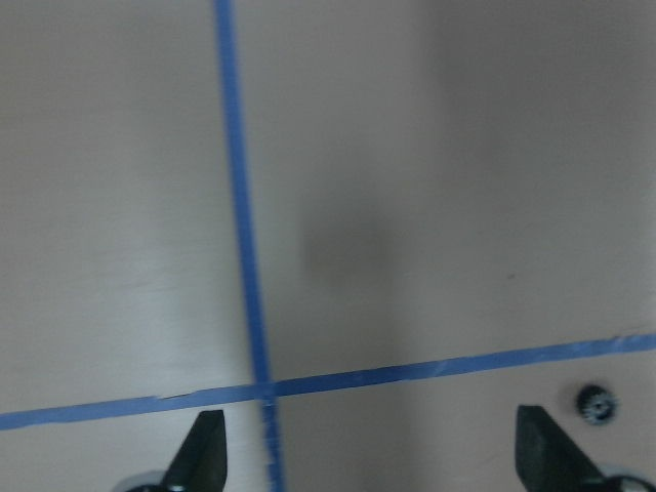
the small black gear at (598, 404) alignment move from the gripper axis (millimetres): right: 149, down: 52
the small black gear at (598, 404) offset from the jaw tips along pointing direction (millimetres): 124
